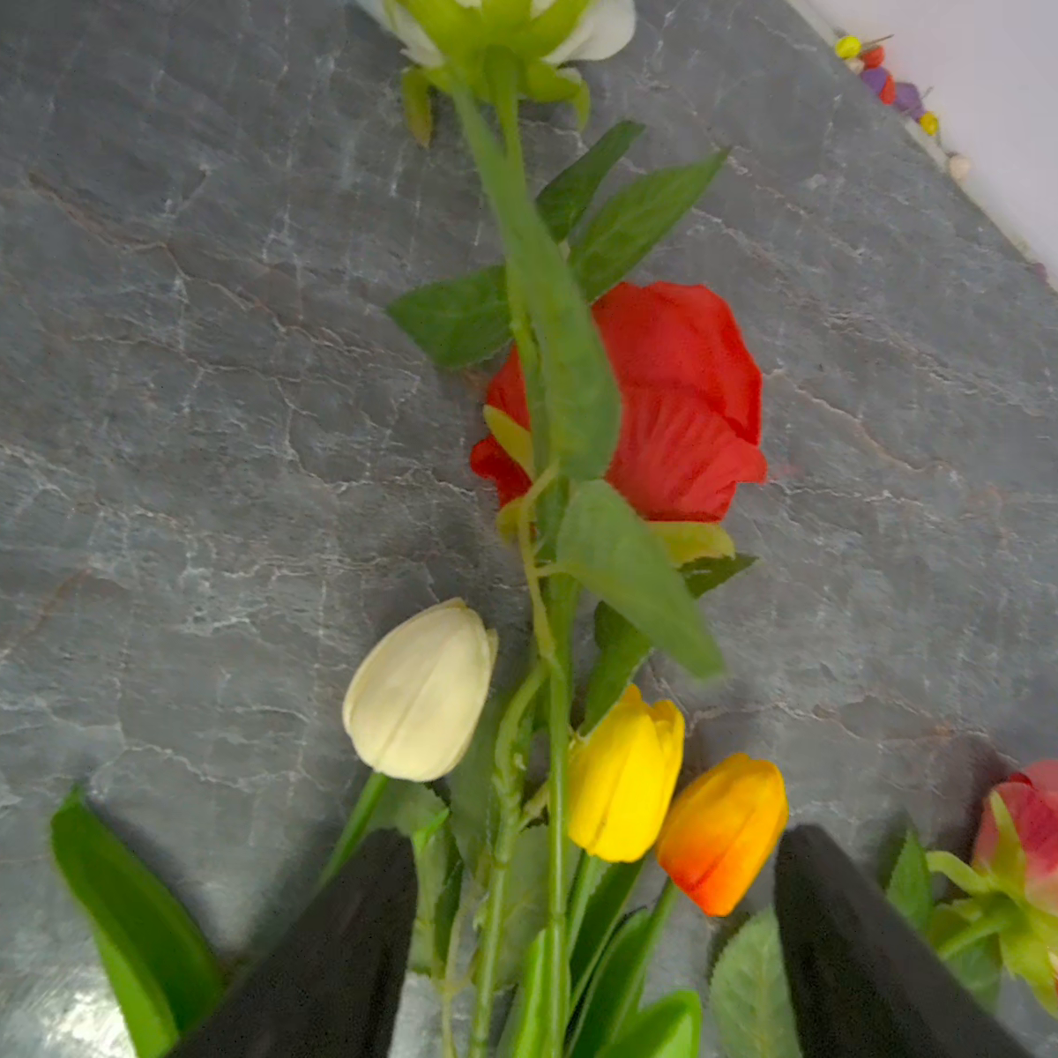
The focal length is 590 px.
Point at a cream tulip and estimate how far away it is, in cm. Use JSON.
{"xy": [423, 677], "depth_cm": 14.6}
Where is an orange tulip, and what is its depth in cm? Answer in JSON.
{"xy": [729, 817], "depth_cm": 18.1}
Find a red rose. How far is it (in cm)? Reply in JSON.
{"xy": [688, 372], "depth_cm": 15.2}
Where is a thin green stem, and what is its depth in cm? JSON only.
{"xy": [370, 795], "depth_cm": 15.7}
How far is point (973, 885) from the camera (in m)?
0.237
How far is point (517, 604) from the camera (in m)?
0.189
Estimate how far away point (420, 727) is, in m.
0.146
